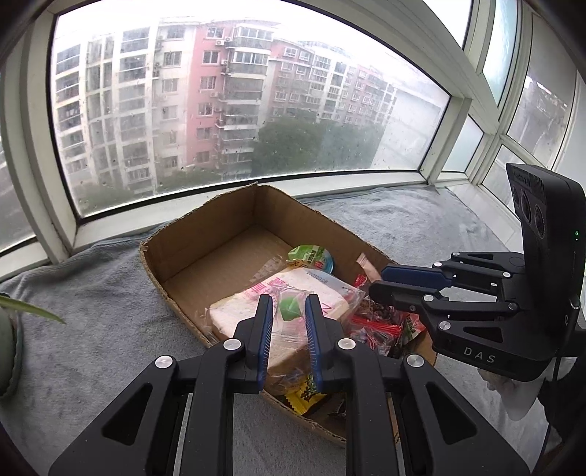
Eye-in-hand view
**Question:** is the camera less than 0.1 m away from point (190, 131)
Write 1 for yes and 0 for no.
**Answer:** 0

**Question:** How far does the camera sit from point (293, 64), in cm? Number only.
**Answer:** 23

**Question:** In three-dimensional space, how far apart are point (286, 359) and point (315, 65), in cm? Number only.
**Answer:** 35

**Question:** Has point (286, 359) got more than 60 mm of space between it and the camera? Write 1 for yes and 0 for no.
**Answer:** 1

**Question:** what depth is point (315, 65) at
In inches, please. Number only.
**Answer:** 10

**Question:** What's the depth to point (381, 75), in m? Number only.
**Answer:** 0.30

